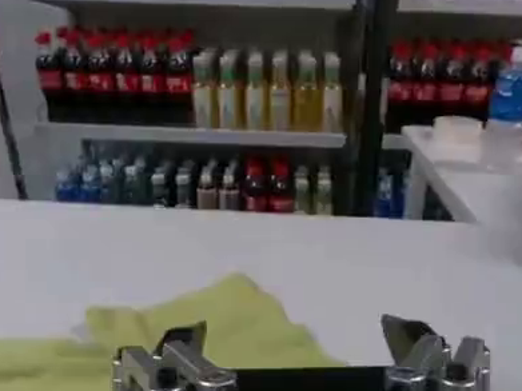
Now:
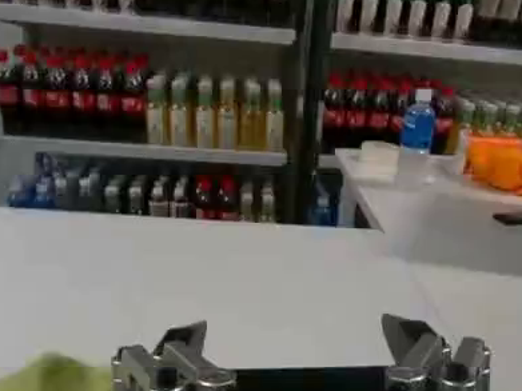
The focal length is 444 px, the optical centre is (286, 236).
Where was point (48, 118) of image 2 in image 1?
[92, 102]
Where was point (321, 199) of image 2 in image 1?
[383, 184]
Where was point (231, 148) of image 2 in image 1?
[284, 130]
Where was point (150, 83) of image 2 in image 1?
[196, 61]
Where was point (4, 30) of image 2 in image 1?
[46, 11]
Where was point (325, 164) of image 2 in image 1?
[390, 145]
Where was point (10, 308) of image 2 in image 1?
[20, 332]
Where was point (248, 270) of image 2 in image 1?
[316, 278]
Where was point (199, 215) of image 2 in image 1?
[250, 203]
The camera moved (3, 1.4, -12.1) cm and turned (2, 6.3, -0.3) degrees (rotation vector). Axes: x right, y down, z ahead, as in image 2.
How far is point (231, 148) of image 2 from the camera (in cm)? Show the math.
Match in image 1: (284, 130)
Lens distortion: small
With the camera's turn undone = (284, 130) rotated by (-2, -6.3, 0.3) degrees = (236, 146)
Shift in x = 236 − 231 = 5 px, too small to triangulate
Depth by eye ≈ 137.7 cm
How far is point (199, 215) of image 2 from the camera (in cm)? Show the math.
Match in image 1: (250, 203)
Lens distortion: small
With the camera's turn undone = (250, 203) rotated by (-2, -6.3, 0.3) degrees = (200, 218)
Shift in y = 218 − 215 = 3 px, too small to triangulate
Depth by eye ≈ 143.9 cm
